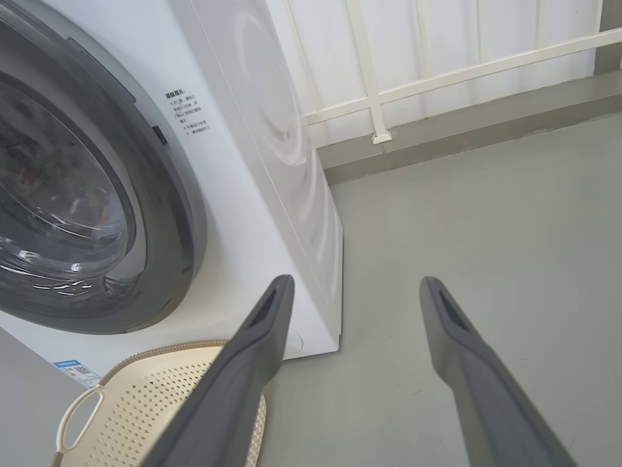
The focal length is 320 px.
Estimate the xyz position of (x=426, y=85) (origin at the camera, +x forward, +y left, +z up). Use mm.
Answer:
(1016, -386, 498)

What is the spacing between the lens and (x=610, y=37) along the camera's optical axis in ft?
2.829

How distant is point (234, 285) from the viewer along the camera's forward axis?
1.599 feet

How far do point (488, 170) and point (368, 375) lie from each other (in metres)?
0.687

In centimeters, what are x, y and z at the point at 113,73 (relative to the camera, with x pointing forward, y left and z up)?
(31.7, 18.9, 15.3)

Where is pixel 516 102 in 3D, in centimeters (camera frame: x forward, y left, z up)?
(102.5, -72.1, 46.4)

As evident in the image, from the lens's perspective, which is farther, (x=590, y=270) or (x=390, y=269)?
(x=390, y=269)

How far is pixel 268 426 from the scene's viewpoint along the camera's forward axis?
51.7 centimetres

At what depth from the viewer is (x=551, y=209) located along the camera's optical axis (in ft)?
2.153

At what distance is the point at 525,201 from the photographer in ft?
2.326

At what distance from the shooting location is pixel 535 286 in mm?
527

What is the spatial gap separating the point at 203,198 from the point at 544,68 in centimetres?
127.8

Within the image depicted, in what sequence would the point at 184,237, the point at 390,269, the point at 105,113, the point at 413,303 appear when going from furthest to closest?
the point at 390,269, the point at 413,303, the point at 184,237, the point at 105,113

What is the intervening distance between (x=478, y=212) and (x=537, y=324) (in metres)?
0.340

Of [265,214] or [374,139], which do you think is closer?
[265,214]

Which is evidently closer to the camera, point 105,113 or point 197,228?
point 105,113

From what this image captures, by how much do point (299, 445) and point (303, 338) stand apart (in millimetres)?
156

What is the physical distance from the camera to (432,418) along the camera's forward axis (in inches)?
16.91

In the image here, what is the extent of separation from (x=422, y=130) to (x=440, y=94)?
0.557ft

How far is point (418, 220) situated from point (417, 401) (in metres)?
0.466

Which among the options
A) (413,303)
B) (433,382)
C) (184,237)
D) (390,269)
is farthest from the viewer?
(390,269)

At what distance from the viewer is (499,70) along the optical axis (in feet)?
3.210

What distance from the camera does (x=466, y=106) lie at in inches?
44.64
